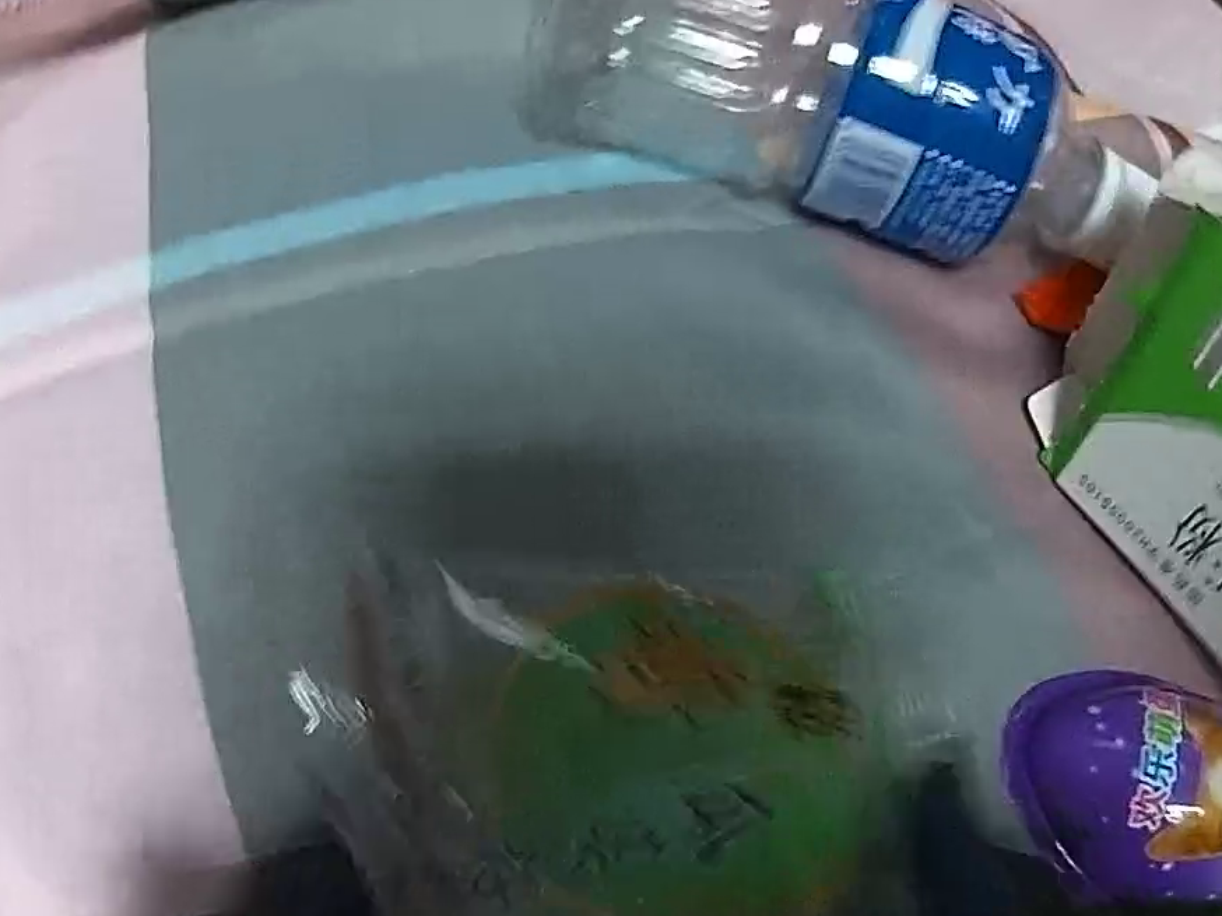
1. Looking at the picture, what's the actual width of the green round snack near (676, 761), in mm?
49 millimeters
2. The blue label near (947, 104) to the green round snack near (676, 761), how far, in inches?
5.7 inches
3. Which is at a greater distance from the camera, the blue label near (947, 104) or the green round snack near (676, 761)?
the blue label
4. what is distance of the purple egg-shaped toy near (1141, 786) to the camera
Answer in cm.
12.5 centimeters
